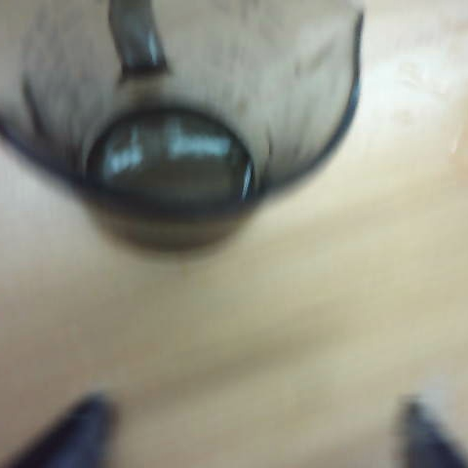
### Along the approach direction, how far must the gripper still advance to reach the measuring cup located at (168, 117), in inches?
2.2 inches

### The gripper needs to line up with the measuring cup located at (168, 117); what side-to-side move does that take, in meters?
0.025 meters left

